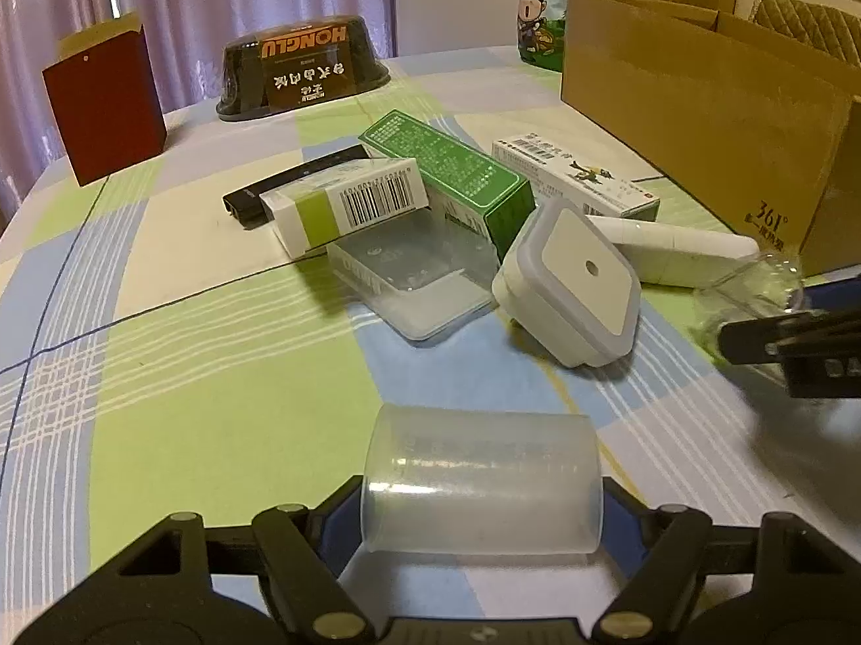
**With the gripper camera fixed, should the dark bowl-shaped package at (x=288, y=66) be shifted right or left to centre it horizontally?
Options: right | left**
right

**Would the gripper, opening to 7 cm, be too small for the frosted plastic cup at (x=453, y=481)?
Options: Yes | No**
No

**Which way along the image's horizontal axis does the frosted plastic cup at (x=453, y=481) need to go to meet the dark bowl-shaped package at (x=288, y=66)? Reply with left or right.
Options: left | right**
left

